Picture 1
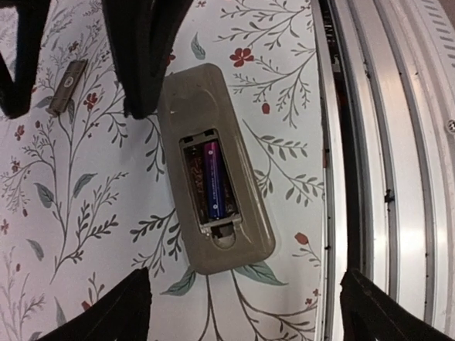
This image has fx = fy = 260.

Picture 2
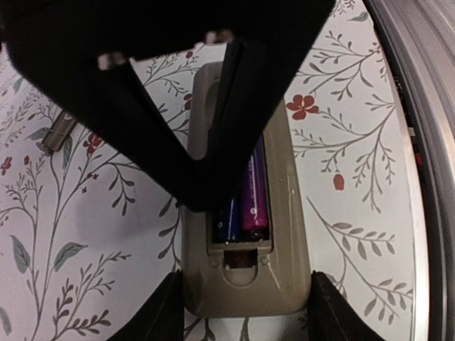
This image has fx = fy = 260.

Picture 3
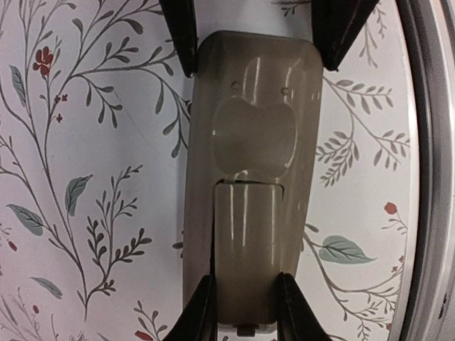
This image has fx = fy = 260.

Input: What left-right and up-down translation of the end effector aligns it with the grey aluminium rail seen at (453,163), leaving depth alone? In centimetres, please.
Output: 11.7 cm to the right, 3.1 cm up.
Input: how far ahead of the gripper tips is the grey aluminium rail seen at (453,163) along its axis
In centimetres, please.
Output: Roughly 4.1 cm.
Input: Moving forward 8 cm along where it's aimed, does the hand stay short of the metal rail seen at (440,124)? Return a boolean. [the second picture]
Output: False
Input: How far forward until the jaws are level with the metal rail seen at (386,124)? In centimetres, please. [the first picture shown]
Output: Roughly 9.5 cm.
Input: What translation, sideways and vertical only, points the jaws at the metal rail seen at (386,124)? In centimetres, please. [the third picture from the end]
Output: 9.8 cm to the right, 3.3 cm up.
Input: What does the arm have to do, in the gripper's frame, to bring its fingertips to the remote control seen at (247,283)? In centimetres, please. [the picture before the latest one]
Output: 0.1 cm to the right, 1.1 cm up, 0.7 cm back.
